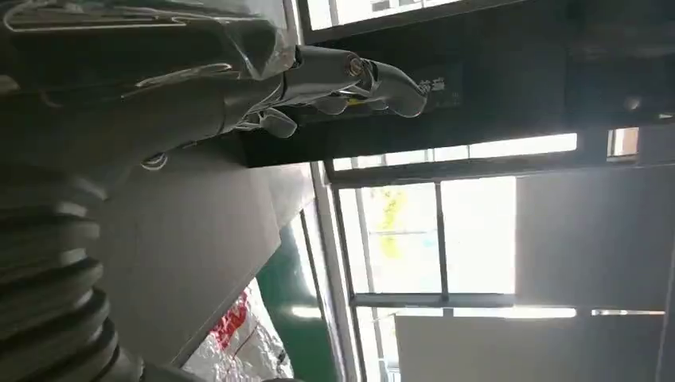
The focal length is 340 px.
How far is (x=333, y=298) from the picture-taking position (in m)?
3.047

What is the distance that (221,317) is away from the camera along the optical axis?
0.420 meters
